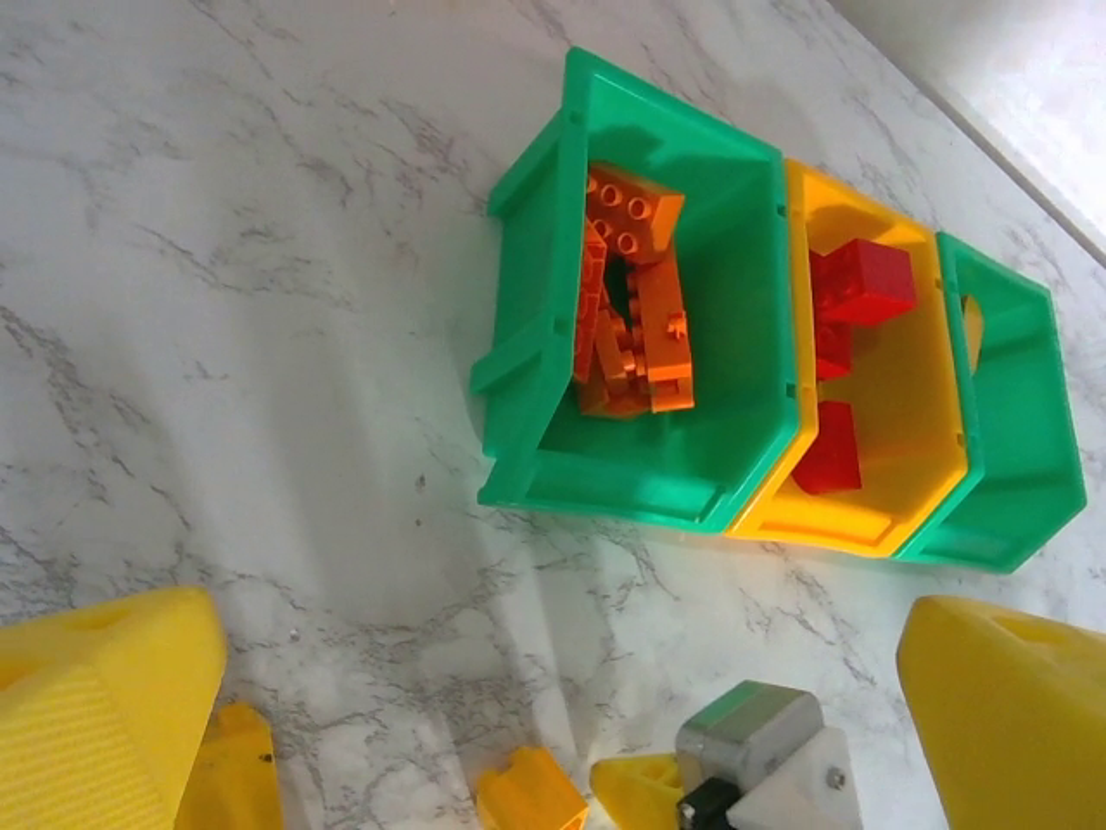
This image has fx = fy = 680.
<question>How long is the green bin at (693, 156)? (Unit: centimeters) Leave out the unit.</question>
<answer>18.3</answer>
<question>Would a 8 centimetres slot accommodate the green bin at (693, 156) widthwise? (yes/no)</question>
<answer>No</answer>
<question>Depth of the green bin at (693, 156) from the viewer? (Unit: centimeters) Leave out the unit.</question>
<answer>31.5</answer>
